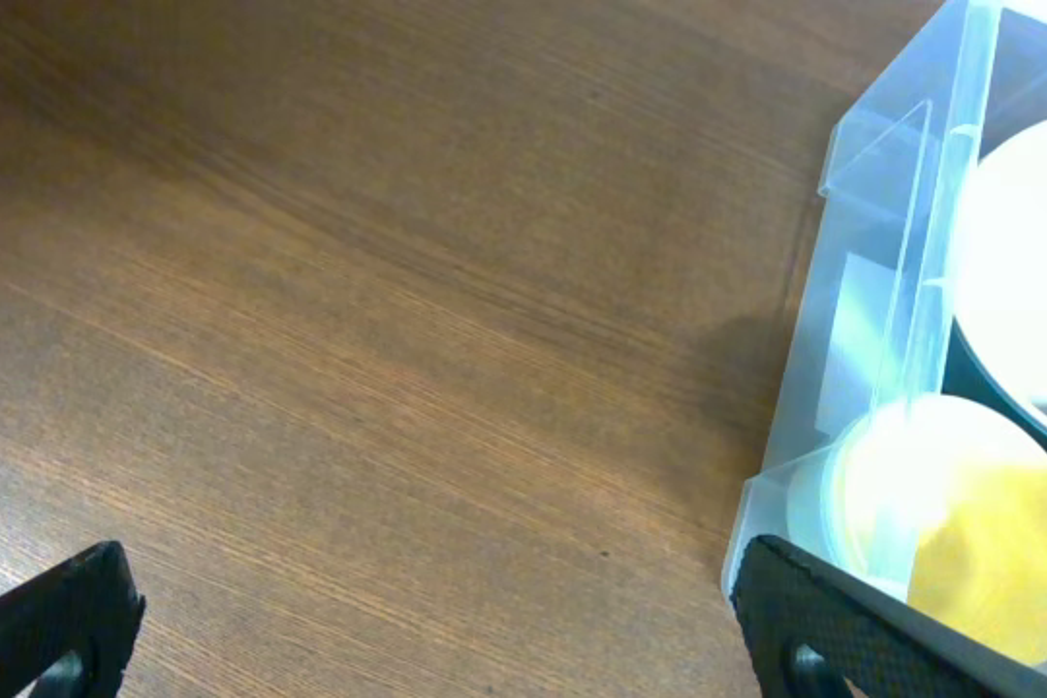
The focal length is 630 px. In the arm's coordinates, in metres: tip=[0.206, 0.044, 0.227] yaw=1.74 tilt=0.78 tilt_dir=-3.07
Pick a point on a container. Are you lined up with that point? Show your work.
Container: pixel (970, 86)
Going straight down, the gripper lands at: (393, 563)
Offset right in the image ~ 0.250 m
Offset up in the image ~ 0.208 m
Image right, in the arm's axes = (cos(yaw), sin(yaw)) = (cos(1.74), sin(1.74)) = (-0.168, 0.986)
Image up, in the arm's axes = (-sin(yaw), cos(yaw)) = (-0.986, -0.168)
Move = offset right * image right + offset up * image up = 0.250 * (-0.168, 0.986) + 0.208 * (-0.986, -0.168) = (-0.247, 0.212) m
Goal = tip + move = (0.206, 0.044) + (-0.247, 0.212) = (-0.041, 0.256) m
Distance to move = sqrt((-0.247)**2 + 0.212**2) = 0.326 m
Lined up (within 0.02 m)? 0.326 >= 0.02, so no
